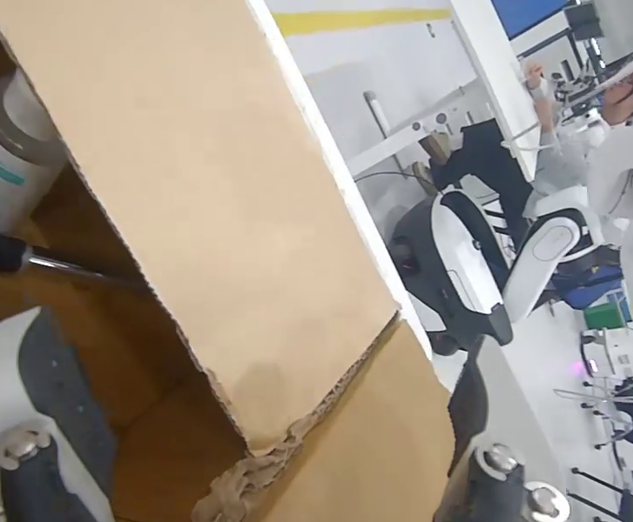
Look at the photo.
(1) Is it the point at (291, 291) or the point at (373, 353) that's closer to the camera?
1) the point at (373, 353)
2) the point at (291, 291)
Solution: 2)
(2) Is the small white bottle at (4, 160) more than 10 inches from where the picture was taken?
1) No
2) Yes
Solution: 1)
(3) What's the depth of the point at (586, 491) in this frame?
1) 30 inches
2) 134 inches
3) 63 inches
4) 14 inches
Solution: 2)
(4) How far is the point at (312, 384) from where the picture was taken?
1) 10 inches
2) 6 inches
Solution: 2)
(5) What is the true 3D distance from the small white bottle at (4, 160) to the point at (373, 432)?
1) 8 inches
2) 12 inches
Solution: 1)
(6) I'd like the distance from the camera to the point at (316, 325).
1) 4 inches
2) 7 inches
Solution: 2)
